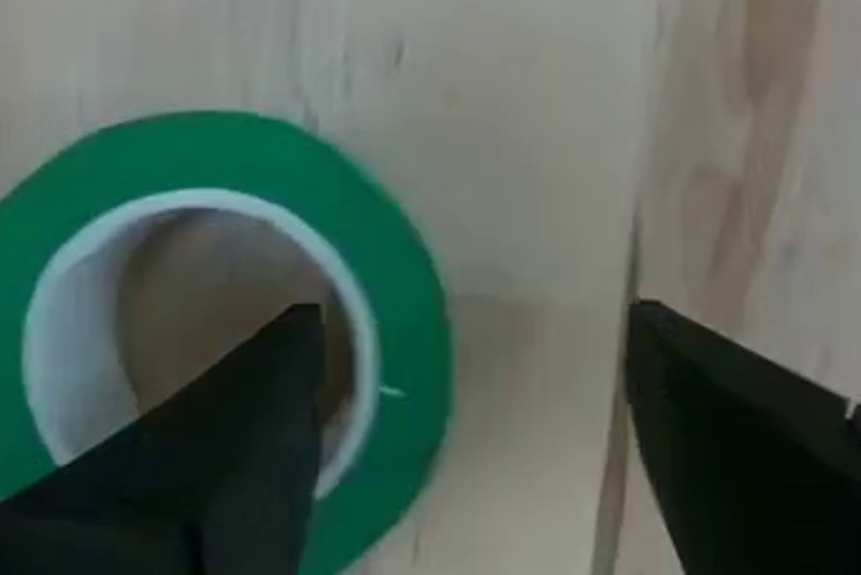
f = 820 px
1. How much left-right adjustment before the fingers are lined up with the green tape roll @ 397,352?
1.3 centimetres to the left
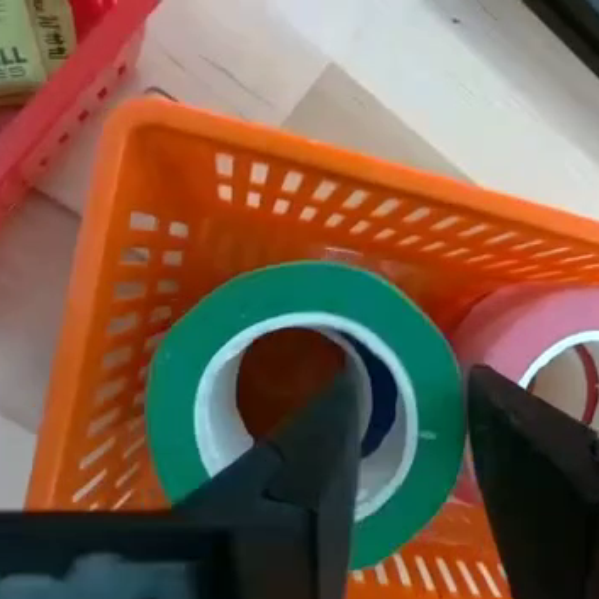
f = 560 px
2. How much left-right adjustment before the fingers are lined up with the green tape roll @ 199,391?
4.2 centimetres to the left
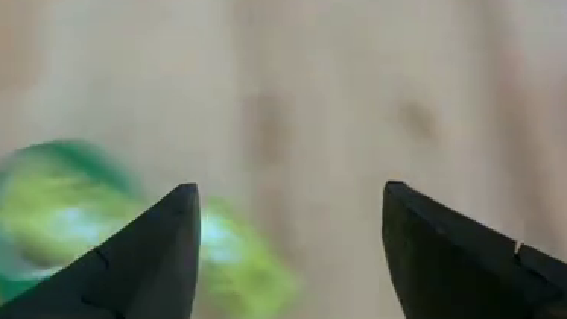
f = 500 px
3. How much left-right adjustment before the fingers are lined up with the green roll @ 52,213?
8.3 centimetres to the left
